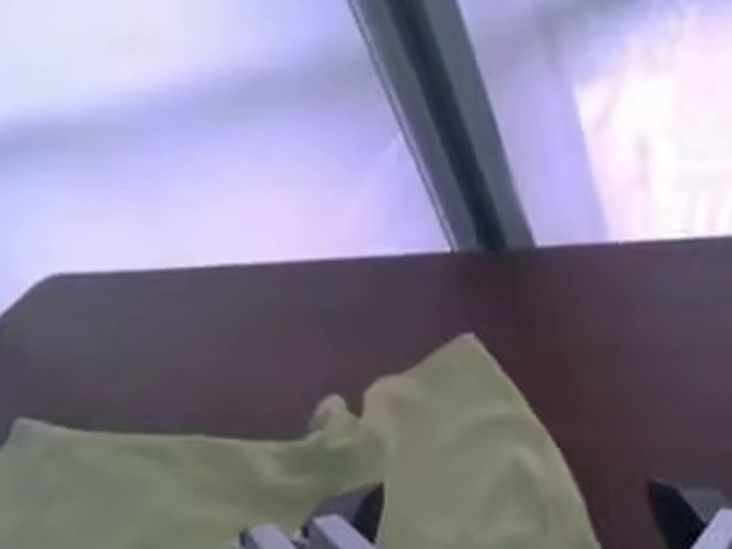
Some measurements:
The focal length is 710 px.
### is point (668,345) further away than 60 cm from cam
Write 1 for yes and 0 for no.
0

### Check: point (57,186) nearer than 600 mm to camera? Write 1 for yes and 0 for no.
0

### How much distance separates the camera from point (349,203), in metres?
Roughly 0.863 m.

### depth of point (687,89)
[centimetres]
Roughly 62.4 cm.

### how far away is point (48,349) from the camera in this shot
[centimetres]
Roughly 79.8 cm.

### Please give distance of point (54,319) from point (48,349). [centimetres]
Roughly 6.5 cm.

